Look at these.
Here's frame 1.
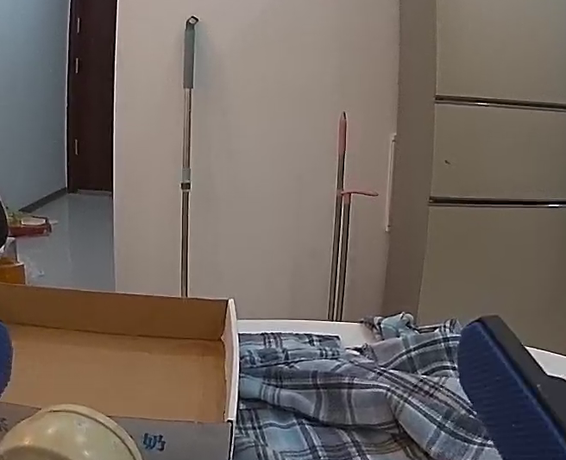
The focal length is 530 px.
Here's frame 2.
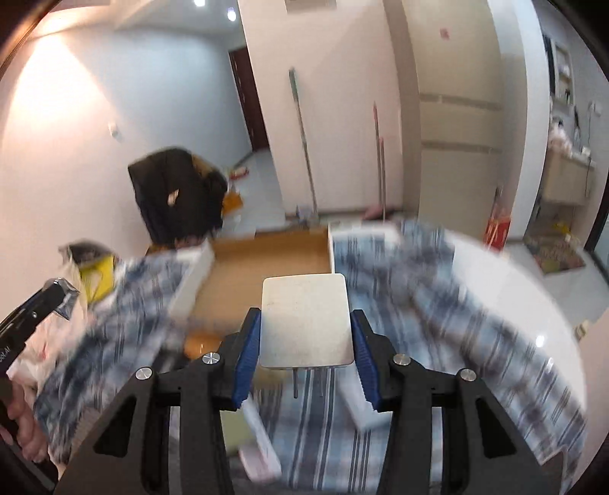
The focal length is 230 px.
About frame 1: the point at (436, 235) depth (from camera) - 4.2 feet.
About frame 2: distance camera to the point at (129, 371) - 0.9 feet.
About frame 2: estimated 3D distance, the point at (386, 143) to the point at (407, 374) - 5.4 feet.
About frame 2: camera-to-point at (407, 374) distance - 0.2 feet.
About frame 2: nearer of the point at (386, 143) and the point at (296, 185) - The point at (386, 143).
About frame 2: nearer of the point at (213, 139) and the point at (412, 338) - The point at (412, 338).
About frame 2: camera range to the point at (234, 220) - 7.0 feet.
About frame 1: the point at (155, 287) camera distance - 6.0 feet.
